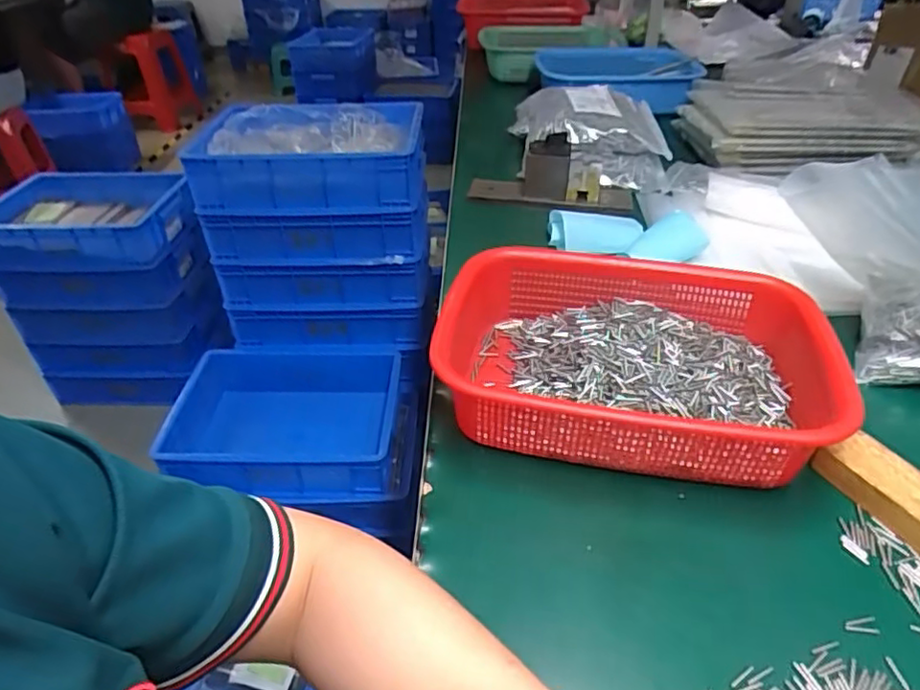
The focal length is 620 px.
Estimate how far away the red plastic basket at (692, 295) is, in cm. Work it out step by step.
Edges: (430, 343), (863, 397)
Real size ≈ 34.6 cm
Size in pixels = √((863 - 430)² + (397 - 343)²) = 436 px
Depth = focal length · real size / size in pixels = 620 · 34.6 / 436 = 49.2 cm
